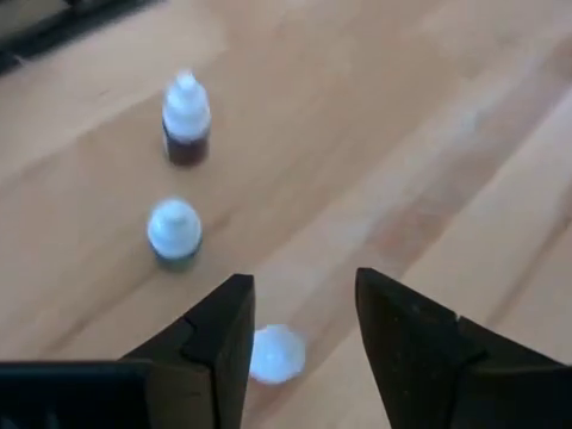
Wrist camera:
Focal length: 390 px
Prompt: So how far away from us is the spot at pixel (160, 244) in this picture?
Options: 128 millimetres | 181 millimetres
Response: 128 millimetres

Prompt: What's the depth of the upright orange food coloring bottle seen at (275, 355) in this frame?
Options: 302 millimetres | 148 millimetres
Response: 148 millimetres

Prompt: Calculate the distance from the upright orange food coloring bottle seen at (275, 355) to the spot at pixel (160, 244).
Options: 61 millimetres | 121 millimetres | 31 millimetres | 240 millimetres
Response: 61 millimetres

Prompt: What's the distance from my viewpoint to the spot at pixel (554, 246)?
Options: 372 millimetres | 197 millimetres | 706 millimetres
Response: 197 millimetres

Prompt: how much further back is the spot at pixel (111, 129) compared to the spot at pixel (422, 346)
Options: 92 millimetres | 49 millimetres
Response: 92 millimetres

Prompt: what is distance of the spot at pixel (501, 297) to the camera
Options: 268 millimetres | 399 millimetres | 180 millimetres
Response: 180 millimetres

